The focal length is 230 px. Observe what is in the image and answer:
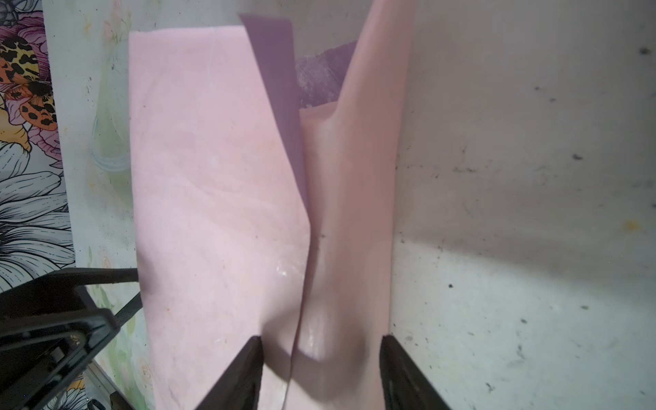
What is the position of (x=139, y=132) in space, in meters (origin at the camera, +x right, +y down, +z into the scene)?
(-0.086, -0.031, 0.104)

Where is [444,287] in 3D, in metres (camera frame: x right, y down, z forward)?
(0.066, 0.044, 0.130)

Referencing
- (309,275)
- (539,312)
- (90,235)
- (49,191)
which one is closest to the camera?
(309,275)

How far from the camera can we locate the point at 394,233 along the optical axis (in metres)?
0.14

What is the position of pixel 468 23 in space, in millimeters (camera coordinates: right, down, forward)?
(68, -82, 118)

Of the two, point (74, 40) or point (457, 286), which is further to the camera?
point (74, 40)

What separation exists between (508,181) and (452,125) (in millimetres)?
37

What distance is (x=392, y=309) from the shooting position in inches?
5.72

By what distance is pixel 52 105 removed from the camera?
476mm

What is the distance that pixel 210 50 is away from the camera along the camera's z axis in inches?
3.15

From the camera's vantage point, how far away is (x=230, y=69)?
7.7 centimetres

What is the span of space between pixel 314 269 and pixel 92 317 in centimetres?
12.3

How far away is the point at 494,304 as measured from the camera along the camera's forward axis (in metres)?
0.12

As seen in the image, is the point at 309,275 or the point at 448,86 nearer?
the point at 309,275

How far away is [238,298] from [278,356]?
0.087ft

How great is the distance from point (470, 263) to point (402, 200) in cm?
4.7

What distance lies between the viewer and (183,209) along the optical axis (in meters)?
0.10

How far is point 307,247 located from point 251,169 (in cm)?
3.1

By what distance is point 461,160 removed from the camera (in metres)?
0.12

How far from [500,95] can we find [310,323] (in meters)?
0.13

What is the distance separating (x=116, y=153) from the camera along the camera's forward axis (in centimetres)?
32.5

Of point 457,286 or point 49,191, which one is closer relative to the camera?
point 457,286

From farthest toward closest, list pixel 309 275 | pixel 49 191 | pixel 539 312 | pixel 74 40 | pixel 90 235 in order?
pixel 49 191 > pixel 90 235 > pixel 74 40 > pixel 539 312 > pixel 309 275
